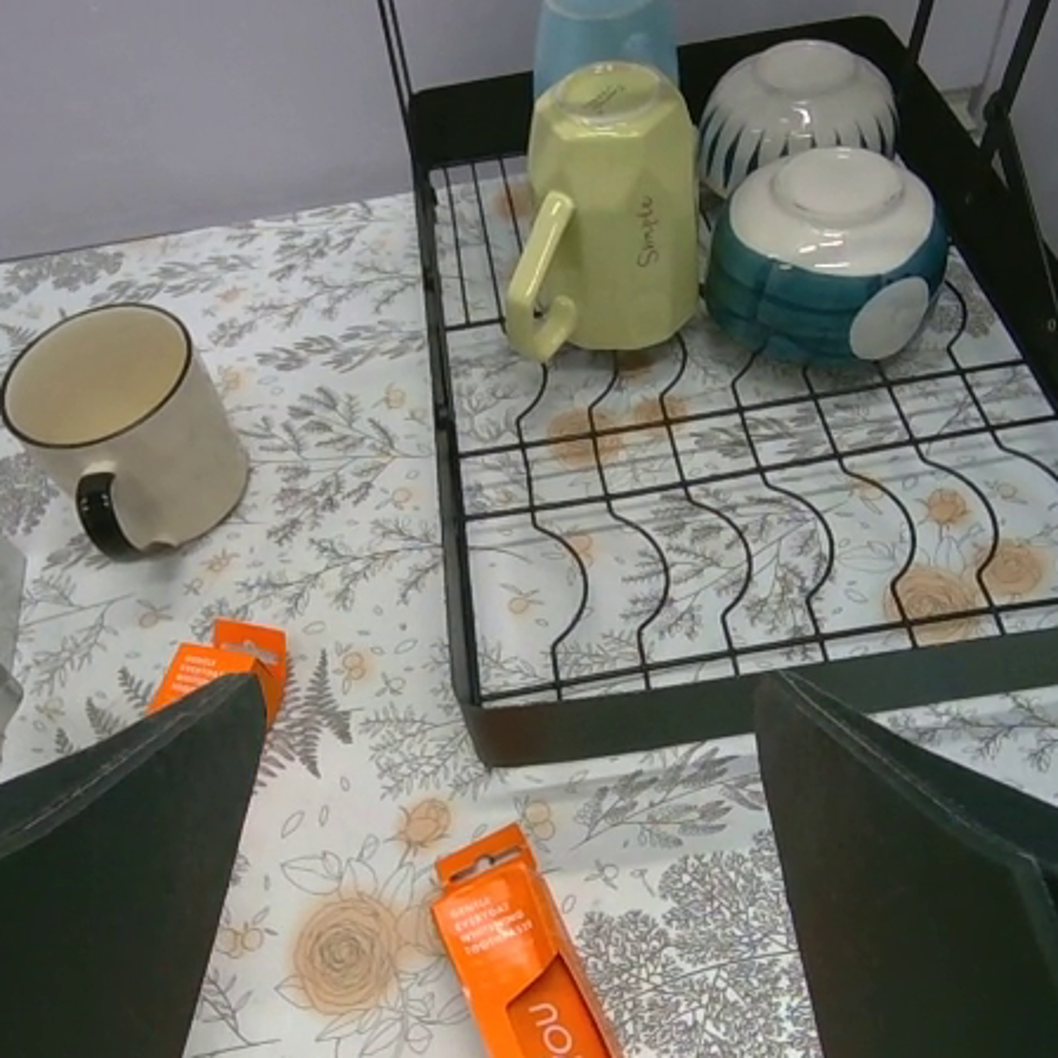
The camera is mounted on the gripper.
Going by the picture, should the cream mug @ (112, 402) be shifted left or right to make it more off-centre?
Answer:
left
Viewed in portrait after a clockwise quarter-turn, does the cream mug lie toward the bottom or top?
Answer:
top
